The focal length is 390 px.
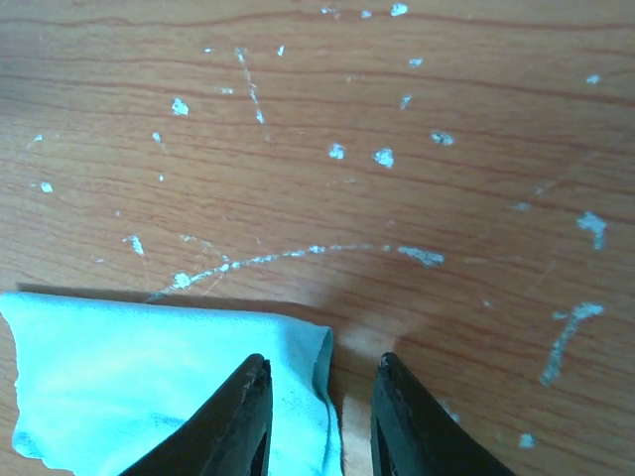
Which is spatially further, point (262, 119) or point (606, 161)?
point (262, 119)

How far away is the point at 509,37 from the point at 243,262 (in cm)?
8.4

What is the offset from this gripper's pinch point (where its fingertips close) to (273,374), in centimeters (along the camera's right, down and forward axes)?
(-1.4, 0.6, 1.1)

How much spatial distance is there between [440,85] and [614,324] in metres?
0.06

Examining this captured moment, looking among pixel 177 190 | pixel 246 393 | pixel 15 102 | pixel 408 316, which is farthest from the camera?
pixel 15 102

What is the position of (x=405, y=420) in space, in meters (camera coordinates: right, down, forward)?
(0.015, 0.033, 0.068)

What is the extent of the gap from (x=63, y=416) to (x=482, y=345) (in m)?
0.15

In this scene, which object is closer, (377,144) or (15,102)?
(377,144)

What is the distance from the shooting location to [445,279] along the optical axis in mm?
89

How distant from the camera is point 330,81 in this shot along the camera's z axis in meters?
0.10

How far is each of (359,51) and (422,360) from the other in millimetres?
76

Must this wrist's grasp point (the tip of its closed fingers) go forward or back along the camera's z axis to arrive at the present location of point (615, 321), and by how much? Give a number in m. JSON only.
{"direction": "back", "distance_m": 0.018}

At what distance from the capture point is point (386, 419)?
3.31 inches

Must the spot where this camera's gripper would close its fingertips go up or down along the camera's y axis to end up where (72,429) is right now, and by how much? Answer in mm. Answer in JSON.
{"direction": "down", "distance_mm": 40}

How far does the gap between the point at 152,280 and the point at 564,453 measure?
0.12 metres

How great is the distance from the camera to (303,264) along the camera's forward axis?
0.10 m

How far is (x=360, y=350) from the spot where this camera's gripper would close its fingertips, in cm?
1.1

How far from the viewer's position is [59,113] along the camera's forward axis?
0.14 m

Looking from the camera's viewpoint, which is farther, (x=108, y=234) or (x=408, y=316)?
(x=108, y=234)

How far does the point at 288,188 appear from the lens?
10.3 centimetres

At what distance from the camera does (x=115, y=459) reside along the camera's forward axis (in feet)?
0.44

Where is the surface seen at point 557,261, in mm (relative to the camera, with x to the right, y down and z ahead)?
(50, 5, 80)

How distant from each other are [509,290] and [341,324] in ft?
0.13

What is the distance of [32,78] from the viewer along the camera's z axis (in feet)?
0.46

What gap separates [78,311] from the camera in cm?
13.6

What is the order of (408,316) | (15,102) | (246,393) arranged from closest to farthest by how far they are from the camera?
(246,393)
(408,316)
(15,102)

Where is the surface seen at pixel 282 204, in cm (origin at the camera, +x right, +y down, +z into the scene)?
(-0.9, -0.8, 10.4)
